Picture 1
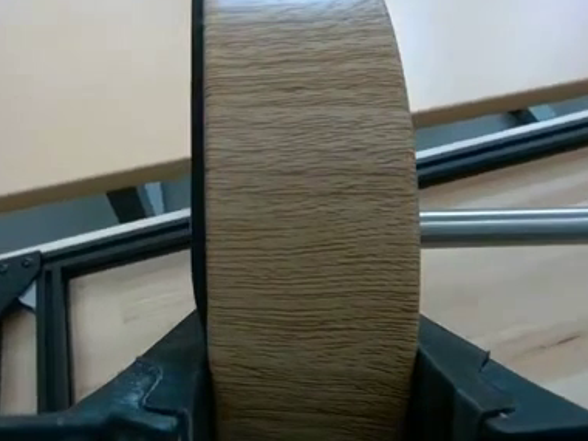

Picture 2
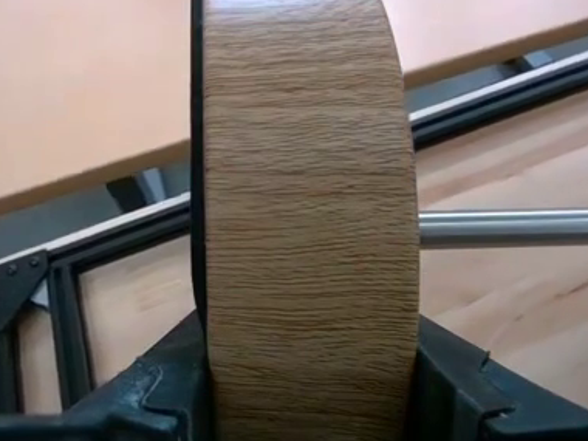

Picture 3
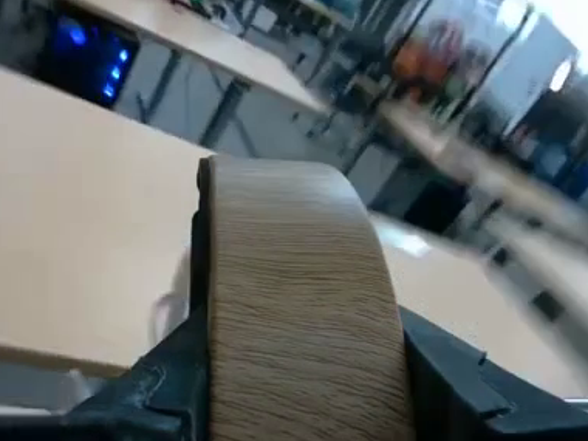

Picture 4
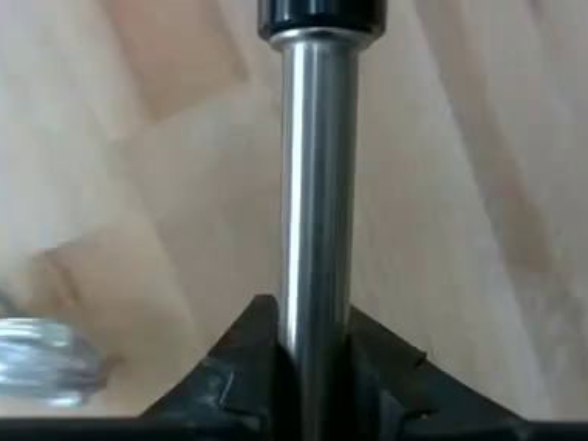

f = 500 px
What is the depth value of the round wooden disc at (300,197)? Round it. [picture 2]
8 cm

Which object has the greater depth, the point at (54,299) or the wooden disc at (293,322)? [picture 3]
The point at (54,299)

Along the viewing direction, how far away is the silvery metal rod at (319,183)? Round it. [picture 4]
8 cm

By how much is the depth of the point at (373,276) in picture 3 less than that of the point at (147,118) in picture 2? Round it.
44 cm

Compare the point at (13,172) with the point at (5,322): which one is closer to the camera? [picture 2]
The point at (5,322)

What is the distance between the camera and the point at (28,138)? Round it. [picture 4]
15 cm

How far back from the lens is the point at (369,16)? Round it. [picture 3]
431 cm

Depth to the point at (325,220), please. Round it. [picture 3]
11 cm

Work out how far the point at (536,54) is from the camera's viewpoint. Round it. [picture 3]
404 cm

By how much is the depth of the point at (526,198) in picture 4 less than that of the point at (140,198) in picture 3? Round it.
74 cm

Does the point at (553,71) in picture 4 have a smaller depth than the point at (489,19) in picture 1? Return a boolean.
True

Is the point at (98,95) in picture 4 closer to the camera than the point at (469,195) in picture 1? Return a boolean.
True

